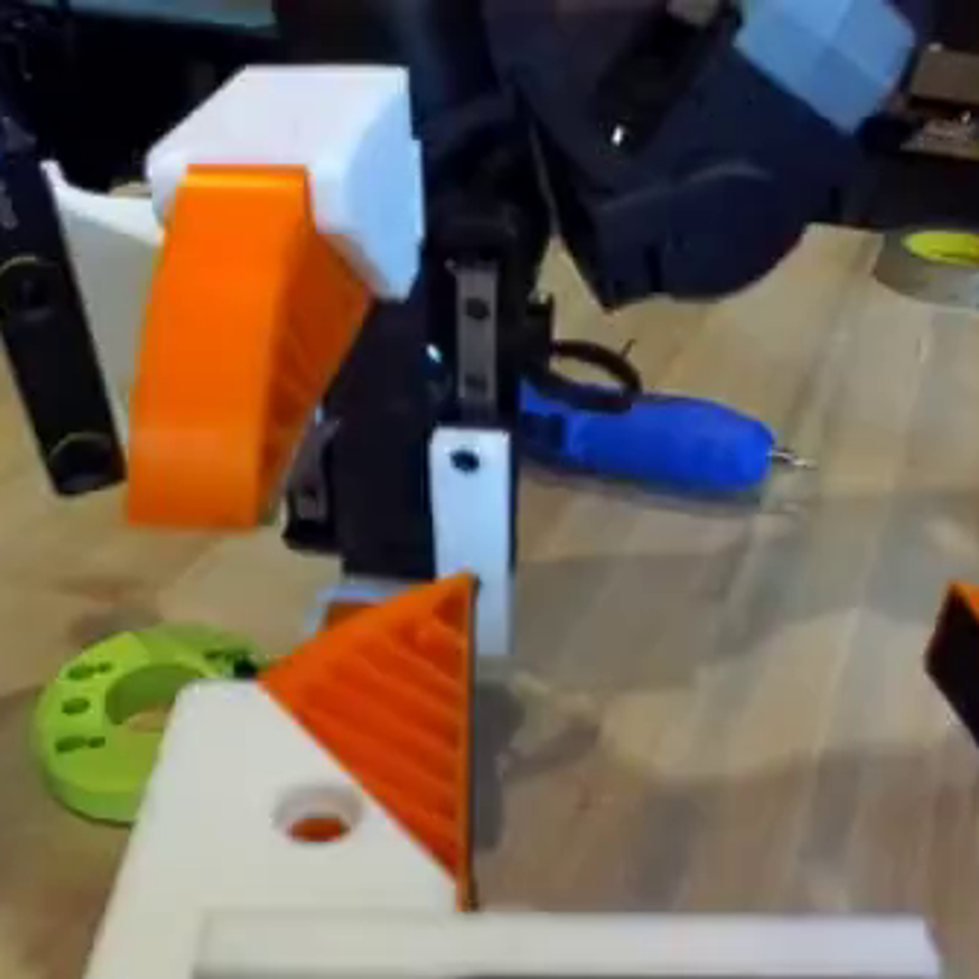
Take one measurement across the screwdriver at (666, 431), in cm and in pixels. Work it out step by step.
Actual size ≈ 4.5 cm
Endpoints: (660, 486), (671, 396)
Apparent size = sqrt((671 - 660)^2 + (486 - 396)^2) = 91 px
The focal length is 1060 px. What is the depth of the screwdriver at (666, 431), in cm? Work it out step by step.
Distance from the camera = focal length * actual size / apparent size = 1060 * 4.5 / 91 = 52.4 cm
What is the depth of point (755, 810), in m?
0.371
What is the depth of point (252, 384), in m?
0.170
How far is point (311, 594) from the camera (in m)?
0.472
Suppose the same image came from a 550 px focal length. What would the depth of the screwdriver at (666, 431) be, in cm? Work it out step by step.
Distance from the camera = focal length * actual size / apparent size = 550 * 4.5 / 91 = 27.2 cm
